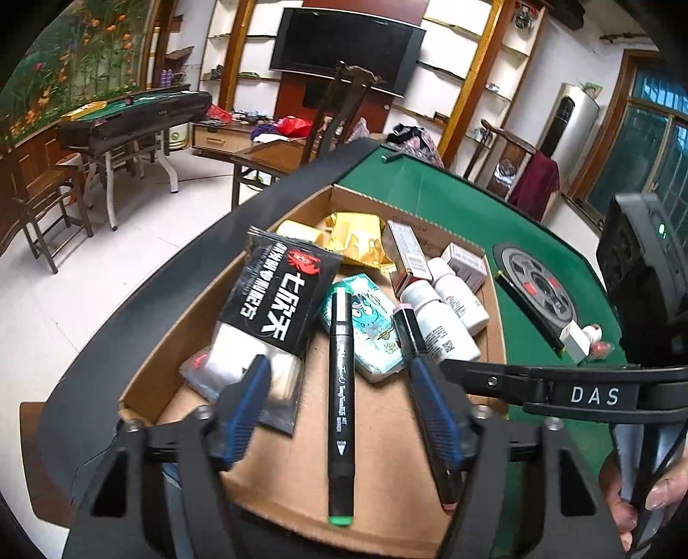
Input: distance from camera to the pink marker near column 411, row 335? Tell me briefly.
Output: Maybe 17.1 cm.
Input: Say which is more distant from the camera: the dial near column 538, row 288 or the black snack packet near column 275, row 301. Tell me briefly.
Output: The dial.
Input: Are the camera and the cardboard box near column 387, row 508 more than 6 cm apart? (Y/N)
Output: Y
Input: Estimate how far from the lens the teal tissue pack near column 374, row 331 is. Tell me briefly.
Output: Somewhere near 17.5 cm.
